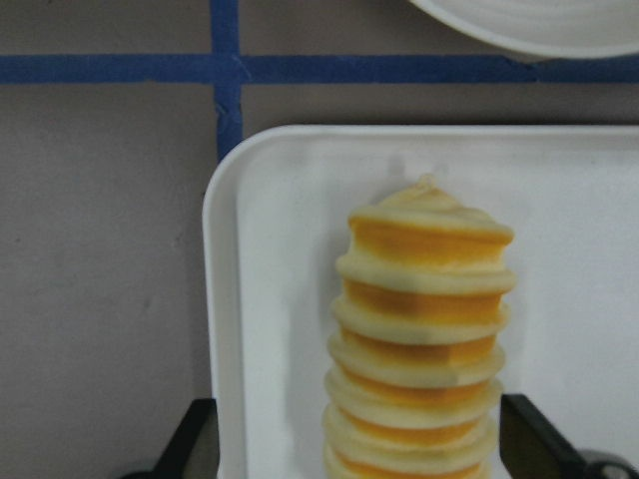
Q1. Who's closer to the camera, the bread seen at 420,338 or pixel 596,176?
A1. the bread seen at 420,338

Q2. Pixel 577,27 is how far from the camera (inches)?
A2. about 6.1 in

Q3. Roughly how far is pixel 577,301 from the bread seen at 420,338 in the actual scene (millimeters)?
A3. about 87 mm

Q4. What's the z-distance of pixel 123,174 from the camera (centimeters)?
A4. about 17.9 cm

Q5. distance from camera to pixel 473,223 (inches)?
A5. about 6.1 in

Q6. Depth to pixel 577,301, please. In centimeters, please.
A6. about 19.6 cm

